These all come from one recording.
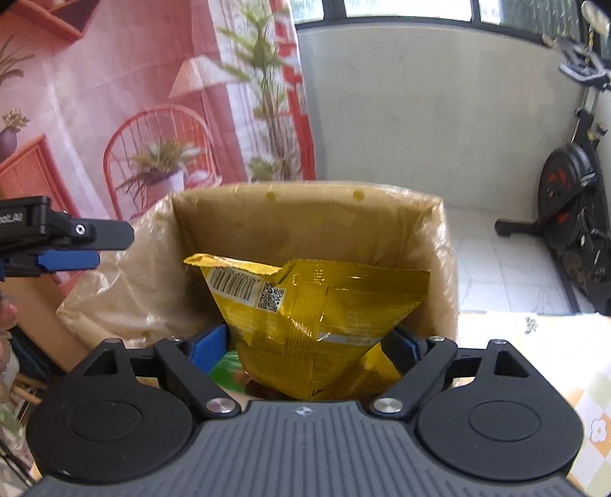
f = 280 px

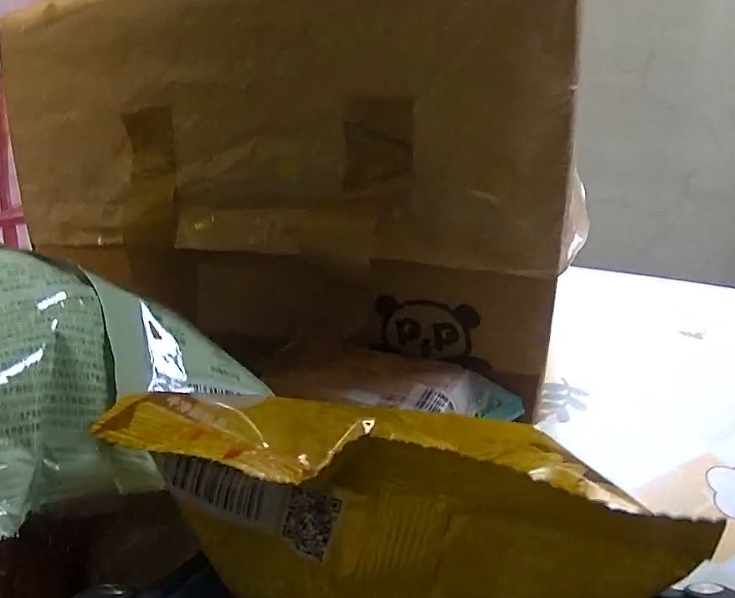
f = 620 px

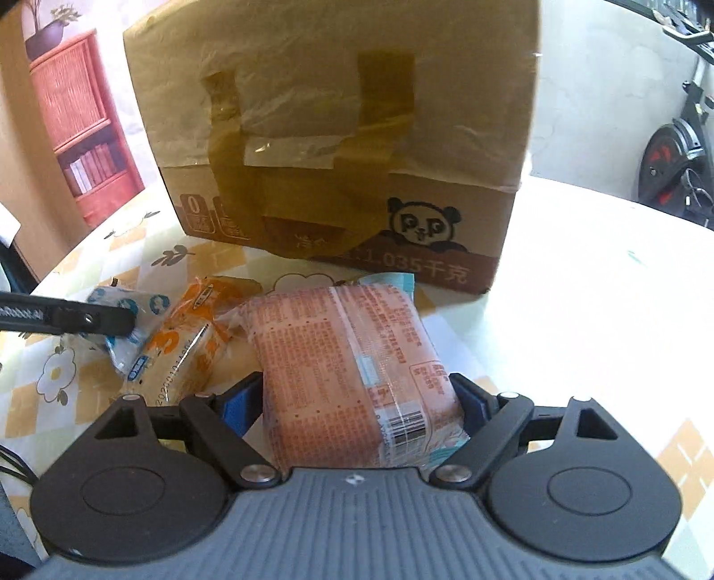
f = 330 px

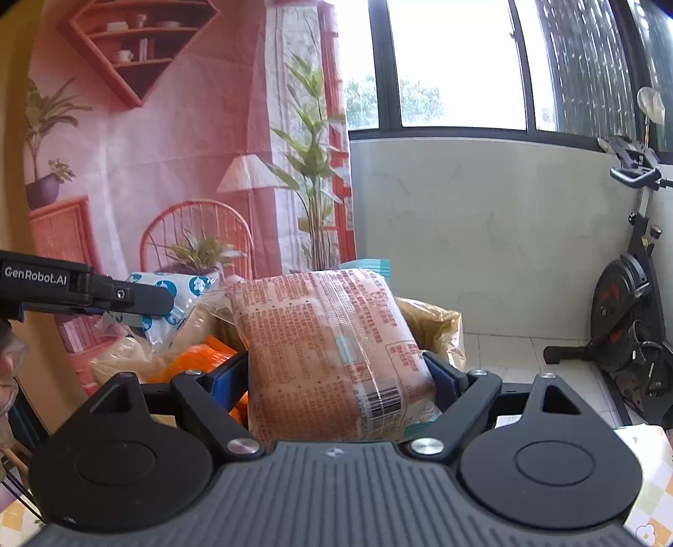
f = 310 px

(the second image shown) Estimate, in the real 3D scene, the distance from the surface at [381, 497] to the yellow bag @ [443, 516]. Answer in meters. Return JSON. {"estimate_m": 0.010}
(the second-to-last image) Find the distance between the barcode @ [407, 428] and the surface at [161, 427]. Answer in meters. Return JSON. {"estimate_m": 0.077}
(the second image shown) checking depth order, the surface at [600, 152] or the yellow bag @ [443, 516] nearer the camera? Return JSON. {"estimate": "yellow bag @ [443, 516]"}
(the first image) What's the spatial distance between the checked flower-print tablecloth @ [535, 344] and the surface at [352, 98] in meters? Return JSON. {"estimate_m": 1.334}
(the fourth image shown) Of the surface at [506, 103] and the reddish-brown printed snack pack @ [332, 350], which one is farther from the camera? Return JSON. {"estimate": "surface at [506, 103]"}
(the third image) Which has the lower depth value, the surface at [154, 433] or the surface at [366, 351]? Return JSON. {"estimate": "surface at [154, 433]"}
